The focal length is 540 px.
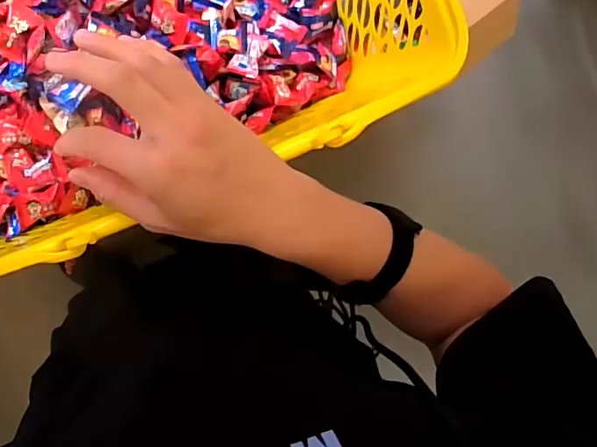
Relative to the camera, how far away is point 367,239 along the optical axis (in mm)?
364

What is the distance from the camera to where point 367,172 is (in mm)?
1964

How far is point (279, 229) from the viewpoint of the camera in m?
0.33

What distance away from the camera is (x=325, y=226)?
0.35m

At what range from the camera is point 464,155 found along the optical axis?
1.72 meters
